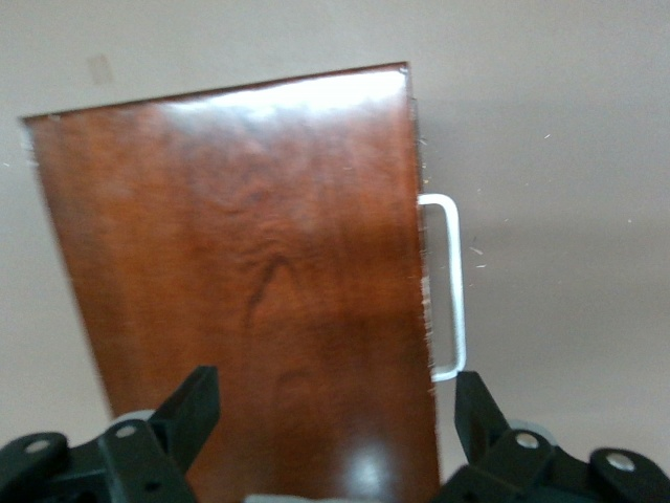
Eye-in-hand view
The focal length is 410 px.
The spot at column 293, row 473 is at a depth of 33.0 cm.
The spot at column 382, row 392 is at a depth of 30.8 cm.
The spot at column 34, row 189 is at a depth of 49.6 cm.
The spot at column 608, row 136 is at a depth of 45.0 cm.
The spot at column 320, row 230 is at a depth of 27.7 cm.
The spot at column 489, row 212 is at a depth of 47.7 cm.
